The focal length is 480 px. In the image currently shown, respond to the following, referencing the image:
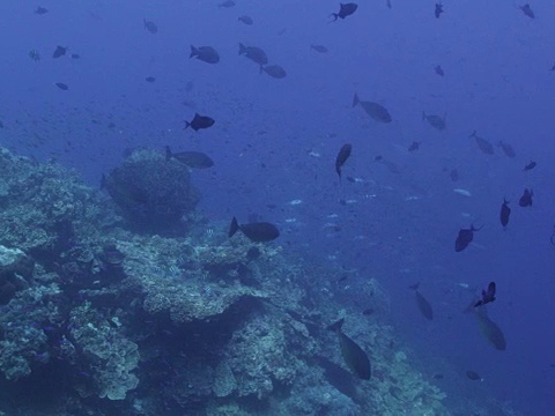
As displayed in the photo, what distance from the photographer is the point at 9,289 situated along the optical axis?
744 cm

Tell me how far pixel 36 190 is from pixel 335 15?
928cm

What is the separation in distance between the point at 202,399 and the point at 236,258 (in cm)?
375

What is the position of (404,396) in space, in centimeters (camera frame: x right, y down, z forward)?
(371, 554, 1396)

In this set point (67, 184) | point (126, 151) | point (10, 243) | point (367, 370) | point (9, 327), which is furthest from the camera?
point (126, 151)

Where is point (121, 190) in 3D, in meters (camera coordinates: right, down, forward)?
(-3.91, -0.45, 11.96)

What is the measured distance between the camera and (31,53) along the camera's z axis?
1661 centimetres

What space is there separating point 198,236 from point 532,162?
9.80 metres

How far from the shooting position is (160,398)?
8.26 m

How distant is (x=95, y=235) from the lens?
11.9 m

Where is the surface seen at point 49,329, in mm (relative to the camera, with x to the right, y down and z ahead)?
(-3230, 1726, 6718)

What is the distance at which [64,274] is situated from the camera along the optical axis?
9.21m

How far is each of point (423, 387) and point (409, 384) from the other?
901mm

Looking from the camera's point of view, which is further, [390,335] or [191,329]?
[390,335]

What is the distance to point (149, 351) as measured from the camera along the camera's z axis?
28.2 ft

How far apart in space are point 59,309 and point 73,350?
1005 mm

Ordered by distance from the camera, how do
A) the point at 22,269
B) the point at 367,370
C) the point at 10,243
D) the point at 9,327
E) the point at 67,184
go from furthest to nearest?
1. the point at 67,184
2. the point at 10,243
3. the point at 22,269
4. the point at 9,327
5. the point at 367,370

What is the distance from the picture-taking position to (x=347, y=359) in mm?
5011

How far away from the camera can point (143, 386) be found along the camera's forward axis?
8324 millimetres

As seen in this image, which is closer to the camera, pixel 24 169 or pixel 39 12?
pixel 24 169

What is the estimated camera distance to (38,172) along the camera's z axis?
1367 cm

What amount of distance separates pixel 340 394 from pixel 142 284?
5.40m

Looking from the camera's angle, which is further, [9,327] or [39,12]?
[39,12]
